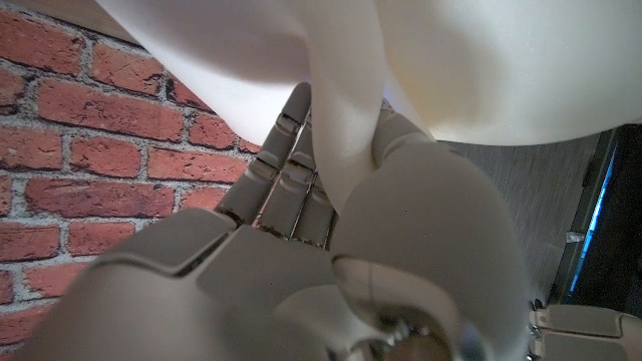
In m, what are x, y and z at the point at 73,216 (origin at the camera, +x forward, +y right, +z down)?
(0.371, -0.419, 0.043)

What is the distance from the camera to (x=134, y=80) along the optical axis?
381 mm

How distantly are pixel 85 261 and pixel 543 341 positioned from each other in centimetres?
63.7

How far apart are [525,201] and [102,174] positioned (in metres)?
1.93

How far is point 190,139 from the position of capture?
17.45 inches

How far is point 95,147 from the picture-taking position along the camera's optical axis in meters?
0.37

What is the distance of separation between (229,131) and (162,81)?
0.441ft

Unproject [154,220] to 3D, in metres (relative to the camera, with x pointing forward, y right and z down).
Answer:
(0.437, -0.334, 0.057)

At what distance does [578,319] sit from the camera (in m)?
0.18

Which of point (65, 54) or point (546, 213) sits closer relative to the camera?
point (65, 54)

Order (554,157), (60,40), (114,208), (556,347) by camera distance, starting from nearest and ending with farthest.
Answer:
(556,347), (60,40), (114,208), (554,157)

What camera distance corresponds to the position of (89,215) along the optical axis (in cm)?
38.2

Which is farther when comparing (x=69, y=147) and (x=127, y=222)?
(x=127, y=222)

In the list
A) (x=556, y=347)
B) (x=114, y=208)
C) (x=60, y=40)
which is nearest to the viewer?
(x=556, y=347)

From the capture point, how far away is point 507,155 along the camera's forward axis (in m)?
1.35

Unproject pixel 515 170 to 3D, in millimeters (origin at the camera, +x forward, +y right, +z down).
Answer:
(1364, 1158, -98)

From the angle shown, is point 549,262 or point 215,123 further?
point 549,262

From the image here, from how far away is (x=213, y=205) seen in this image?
1.617 ft

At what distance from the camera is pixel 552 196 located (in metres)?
1.44

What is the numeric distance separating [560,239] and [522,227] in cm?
37.1

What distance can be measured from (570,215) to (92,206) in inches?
92.01

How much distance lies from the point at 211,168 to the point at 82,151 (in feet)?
0.62

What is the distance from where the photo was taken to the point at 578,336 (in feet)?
0.57
